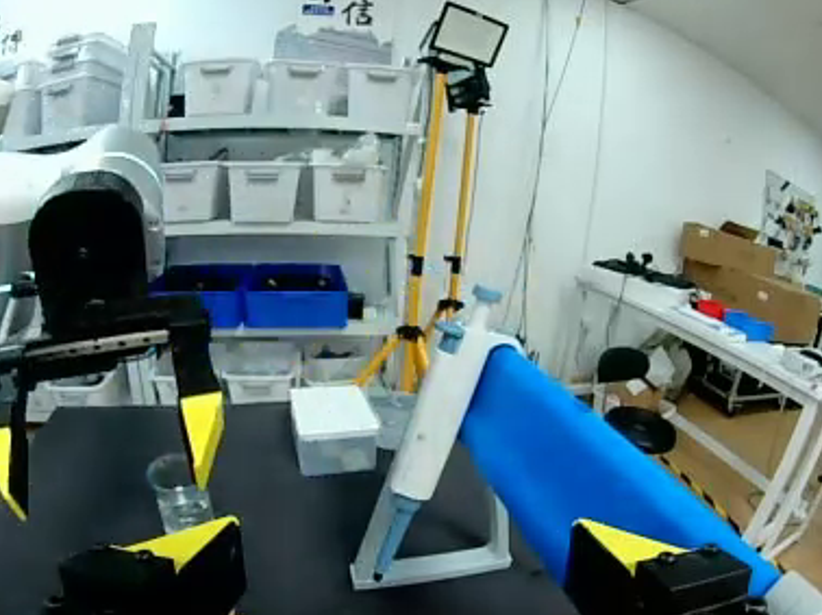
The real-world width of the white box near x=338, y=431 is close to 11 centimetres.
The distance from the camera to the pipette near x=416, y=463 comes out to 29 centimetres.
